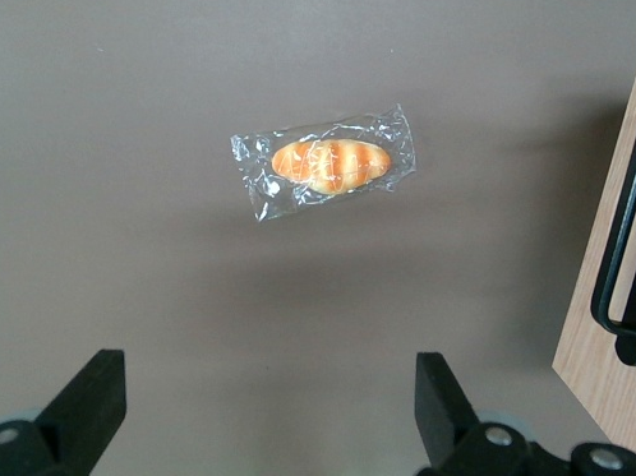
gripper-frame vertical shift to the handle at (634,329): 9 cm down.
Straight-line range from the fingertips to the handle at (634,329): 31 cm.
